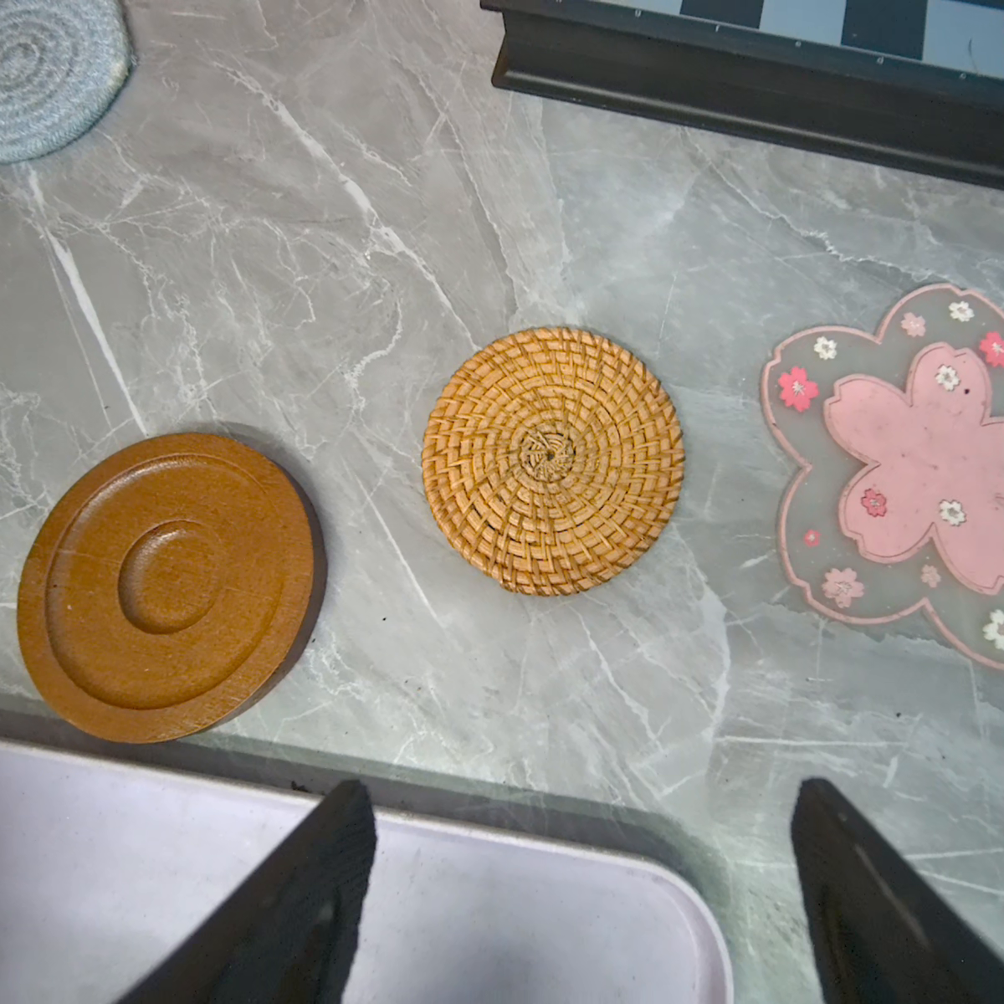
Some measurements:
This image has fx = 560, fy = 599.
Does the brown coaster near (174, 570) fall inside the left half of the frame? yes
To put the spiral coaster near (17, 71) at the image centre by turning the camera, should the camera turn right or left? left
